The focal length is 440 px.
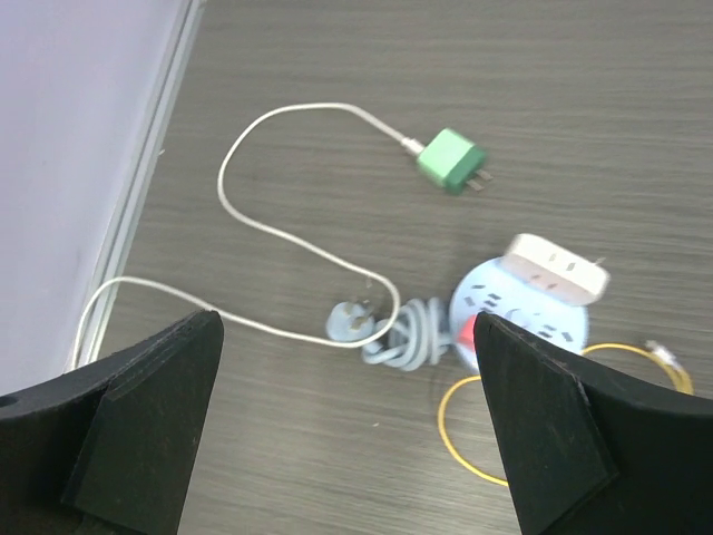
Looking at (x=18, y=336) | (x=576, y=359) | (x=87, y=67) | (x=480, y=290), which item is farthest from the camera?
(x=87, y=67)

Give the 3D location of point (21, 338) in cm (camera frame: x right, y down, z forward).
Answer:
(-31.6, 6.4, 40.7)

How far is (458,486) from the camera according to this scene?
1.086ft

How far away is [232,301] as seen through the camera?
0.398 metres

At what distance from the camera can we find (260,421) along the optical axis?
14.43 inches

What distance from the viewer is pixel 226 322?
1.293 feet

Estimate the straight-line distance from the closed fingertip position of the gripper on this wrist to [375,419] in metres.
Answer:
0.228

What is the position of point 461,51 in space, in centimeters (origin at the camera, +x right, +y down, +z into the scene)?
(10.3, -21.6, 43.0)

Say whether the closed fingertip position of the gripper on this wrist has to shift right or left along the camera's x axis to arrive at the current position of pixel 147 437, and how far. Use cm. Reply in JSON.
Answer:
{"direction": "left", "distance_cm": 4.3}

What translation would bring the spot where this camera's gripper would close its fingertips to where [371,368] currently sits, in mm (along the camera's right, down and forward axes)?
(15, 63, 214)

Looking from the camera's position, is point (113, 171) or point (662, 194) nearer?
point (662, 194)

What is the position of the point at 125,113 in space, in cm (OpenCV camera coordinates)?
(-26.3, -17.7, 49.1)

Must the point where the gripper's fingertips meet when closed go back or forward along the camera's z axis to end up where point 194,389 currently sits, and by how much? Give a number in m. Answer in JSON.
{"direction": "back", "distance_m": 0.025}

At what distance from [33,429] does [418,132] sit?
15.62 inches

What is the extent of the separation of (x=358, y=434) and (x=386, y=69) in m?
0.345

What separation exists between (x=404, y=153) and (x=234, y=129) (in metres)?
0.177

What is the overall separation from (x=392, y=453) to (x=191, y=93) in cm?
41.2

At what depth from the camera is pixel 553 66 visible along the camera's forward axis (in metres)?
0.410

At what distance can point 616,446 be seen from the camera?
0.230 ft

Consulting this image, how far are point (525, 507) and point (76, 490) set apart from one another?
9.8 cm

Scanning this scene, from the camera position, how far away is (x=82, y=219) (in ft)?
1.497

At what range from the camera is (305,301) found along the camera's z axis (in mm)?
387

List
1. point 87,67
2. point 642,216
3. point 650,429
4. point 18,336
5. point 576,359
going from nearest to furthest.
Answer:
point 650,429 < point 576,359 < point 642,216 < point 18,336 < point 87,67

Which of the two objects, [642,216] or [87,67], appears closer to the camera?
[642,216]

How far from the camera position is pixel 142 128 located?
50.3 centimetres

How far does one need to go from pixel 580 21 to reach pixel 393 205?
0.849 feet

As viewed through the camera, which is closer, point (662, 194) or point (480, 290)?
point (480, 290)
